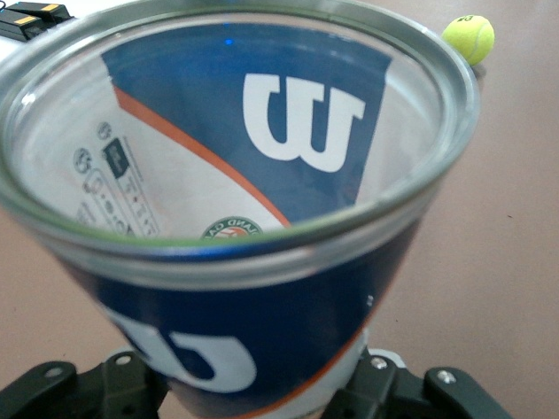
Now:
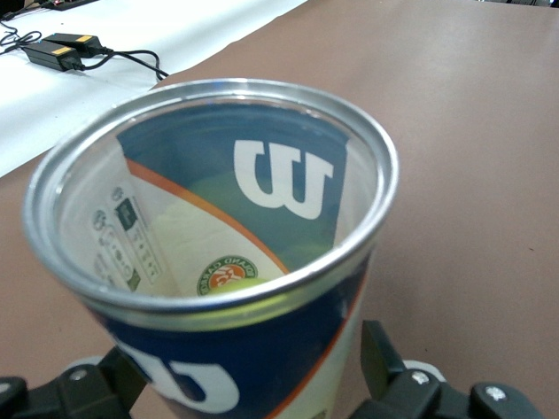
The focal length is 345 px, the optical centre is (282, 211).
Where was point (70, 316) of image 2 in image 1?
[26, 295]
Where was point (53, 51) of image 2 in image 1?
[16, 21]
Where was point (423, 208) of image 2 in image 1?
hidden
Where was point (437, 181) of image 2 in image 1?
hidden
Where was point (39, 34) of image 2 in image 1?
[3, 3]
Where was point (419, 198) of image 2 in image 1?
hidden
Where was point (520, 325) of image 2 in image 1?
[493, 292]
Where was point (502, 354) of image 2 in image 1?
[474, 322]
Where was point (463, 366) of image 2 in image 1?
[433, 335]
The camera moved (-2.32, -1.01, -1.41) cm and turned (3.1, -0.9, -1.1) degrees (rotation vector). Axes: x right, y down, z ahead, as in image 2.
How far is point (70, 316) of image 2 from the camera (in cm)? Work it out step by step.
Match in image 1: (26, 295)
Lens distortion: small
Corrected for the turn = (26, 295) rotated by (-3.1, 0.9, 1.1) degrees = (29, 309)
Disparity in x = 29 - 70 = -41 px
Pixels from centre = 29 - 282 = -253 px
Depth = (focal length × move right - pixels from centre × move ahead) / disparity = (345 × (-2.32) - (-253) × (-1.41)) / (-41) = (-800.4 - 356.73) / (-41) = -1157.13 / (-41) = 28.2 cm
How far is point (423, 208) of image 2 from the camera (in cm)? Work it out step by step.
Match in image 1: hidden, so can't triangulate
Depth by eye ≈ 35.6 cm
